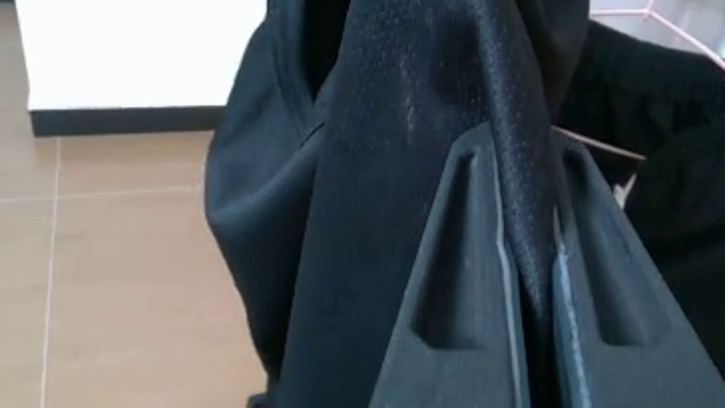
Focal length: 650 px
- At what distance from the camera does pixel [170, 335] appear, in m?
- 1.53 metres
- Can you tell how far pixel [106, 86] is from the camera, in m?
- 1.97 metres
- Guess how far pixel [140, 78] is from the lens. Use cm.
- 199 centimetres
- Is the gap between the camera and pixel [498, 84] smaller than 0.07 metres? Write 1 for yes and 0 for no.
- 0
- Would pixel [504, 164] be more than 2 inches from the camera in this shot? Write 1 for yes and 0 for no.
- 1
